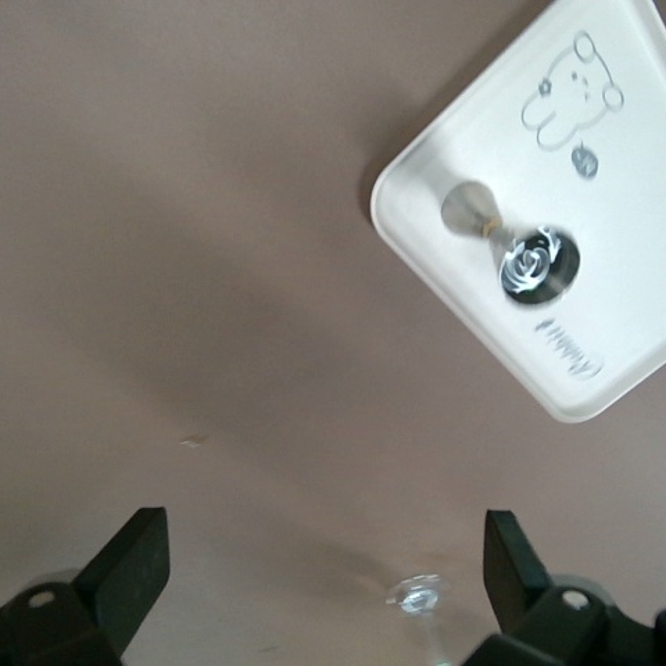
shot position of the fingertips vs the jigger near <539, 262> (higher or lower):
lower
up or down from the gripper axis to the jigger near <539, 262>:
up
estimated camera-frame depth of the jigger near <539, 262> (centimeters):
28.9
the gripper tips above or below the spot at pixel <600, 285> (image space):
below
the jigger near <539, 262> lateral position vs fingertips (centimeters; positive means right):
10.6
